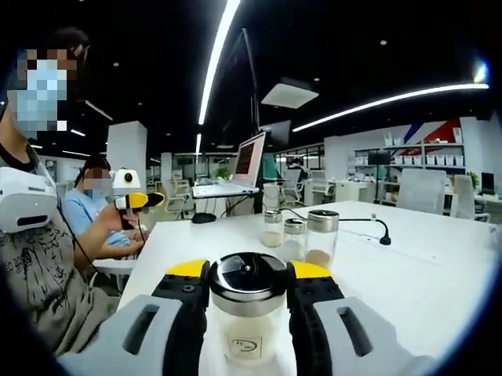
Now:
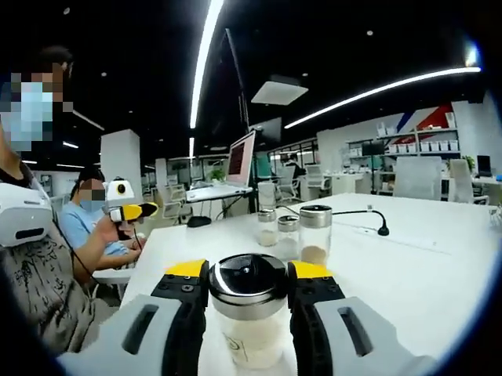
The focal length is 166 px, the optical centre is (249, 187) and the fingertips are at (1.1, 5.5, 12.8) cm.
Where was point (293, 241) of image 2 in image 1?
[298, 244]
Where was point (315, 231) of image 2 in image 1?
[321, 235]
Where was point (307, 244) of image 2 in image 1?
[312, 248]
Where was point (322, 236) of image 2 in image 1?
[328, 240]
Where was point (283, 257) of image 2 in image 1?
[286, 258]
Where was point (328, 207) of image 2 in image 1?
[335, 213]
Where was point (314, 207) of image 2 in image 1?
[321, 211]
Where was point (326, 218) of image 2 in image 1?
[333, 224]
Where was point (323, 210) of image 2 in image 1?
[330, 215]
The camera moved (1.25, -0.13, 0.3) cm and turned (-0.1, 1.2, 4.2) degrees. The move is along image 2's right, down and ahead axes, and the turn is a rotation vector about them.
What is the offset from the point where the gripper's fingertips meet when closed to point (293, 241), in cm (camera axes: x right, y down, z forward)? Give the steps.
In image 1: (298, 244)
Lens distortion: small
Corrected for the turn = (298, 244) rotated by (0.1, -1.2, -4.2) degrees = (298, 240)
Shift in x = 298 - 293 = 5 px, too small to triangulate
Depth: about 31.4 cm
Right of the camera: about 9.0 cm
Down from the camera: about 11.0 cm
From the fingertips = (right, down, depth) - fingertips = (9.0, 11.0, 31.4) - (1.1, 5.5, 12.8) = (7.9, 5.5, 18.6) cm
Between the fingers? no
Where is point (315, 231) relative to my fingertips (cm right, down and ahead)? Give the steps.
In image 1: (321, 235)
Lens distortion: small
Corrected for the turn = (321, 235) rotated by (0.1, -1.2, -4.2) degrees = (320, 229)
Shift in x = 320 - 315 = 5 px, too small to triangulate
Depth: about 23.4 cm
Right of the camera: about 10.2 cm
Down from the camera: about 6.8 cm
From the fingertips = (right, down, depth) - fingertips = (10.2, 6.8, 23.4) - (1.1, 5.5, 12.8) = (9.1, 1.3, 10.6) cm
Between the fingers? no
